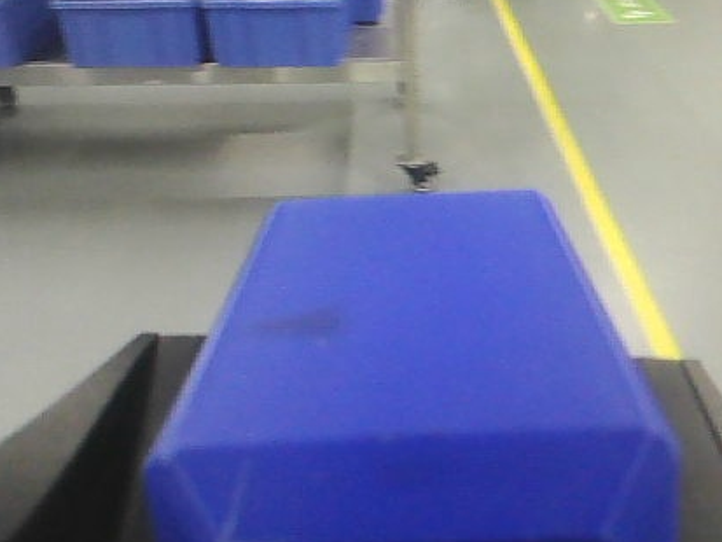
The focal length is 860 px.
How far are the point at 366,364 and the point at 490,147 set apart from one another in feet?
8.473

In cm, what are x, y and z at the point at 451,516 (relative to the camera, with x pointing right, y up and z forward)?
(0.7, -1.9, 6.8)

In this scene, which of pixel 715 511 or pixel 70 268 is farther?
pixel 70 268

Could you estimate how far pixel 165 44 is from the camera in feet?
6.947

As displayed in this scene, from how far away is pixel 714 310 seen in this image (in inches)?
73.49

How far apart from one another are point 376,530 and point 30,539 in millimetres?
30

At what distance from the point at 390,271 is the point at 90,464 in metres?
0.037

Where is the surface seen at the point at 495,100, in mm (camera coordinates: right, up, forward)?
(460, 584, 2924)

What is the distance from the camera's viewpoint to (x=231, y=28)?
2.088 metres

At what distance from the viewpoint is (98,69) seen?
215.8cm

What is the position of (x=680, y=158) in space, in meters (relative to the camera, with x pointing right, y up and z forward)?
(0.931, 0.329, 2.484)

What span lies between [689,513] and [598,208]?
7.430 feet

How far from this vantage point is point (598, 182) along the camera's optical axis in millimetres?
2386

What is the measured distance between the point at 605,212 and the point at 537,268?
2.235m

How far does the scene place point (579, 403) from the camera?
74 mm

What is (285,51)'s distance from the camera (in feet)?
6.930

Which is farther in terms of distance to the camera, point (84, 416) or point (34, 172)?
point (34, 172)

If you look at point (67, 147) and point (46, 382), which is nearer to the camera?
point (46, 382)

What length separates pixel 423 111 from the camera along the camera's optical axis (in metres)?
2.875

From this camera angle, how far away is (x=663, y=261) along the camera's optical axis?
2031mm

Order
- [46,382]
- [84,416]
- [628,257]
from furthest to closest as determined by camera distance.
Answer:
[628,257]
[46,382]
[84,416]

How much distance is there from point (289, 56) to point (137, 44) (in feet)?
1.216

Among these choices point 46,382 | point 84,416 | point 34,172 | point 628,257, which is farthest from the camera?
point 34,172
